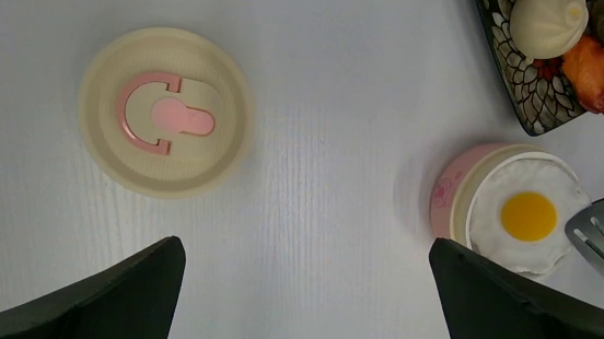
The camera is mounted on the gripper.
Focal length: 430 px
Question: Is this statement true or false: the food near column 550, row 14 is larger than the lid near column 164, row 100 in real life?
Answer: false

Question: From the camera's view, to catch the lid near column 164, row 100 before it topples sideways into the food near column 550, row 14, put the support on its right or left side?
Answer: right

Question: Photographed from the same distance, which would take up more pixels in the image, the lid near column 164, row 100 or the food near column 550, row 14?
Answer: the lid

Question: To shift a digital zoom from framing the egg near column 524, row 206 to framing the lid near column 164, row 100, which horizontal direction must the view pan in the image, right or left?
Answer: left

